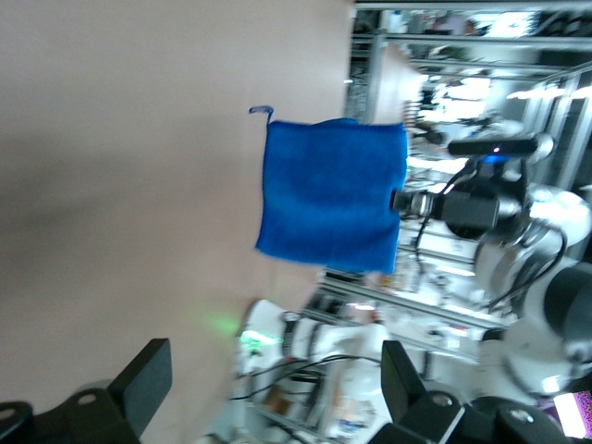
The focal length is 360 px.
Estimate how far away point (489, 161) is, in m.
0.443
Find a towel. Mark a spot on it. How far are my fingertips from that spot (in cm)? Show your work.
Where the fingertips would meet: pixel (276, 361), depth ≈ 16.4 cm
Towel: pixel (333, 194), depth ≈ 40.5 cm
Forward = object depth - fingertip depth = 40.5 - 16.4 = 24.1 cm
Right of the fingertips ≈ 4.9 cm
Down from the fingertips ≈ -9.8 cm
Distance = √(forward² + right² + down²) = √(24.1² + 4.9² + (-9.8)²) = 26.5 cm
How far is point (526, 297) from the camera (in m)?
0.539
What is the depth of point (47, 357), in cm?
46.8
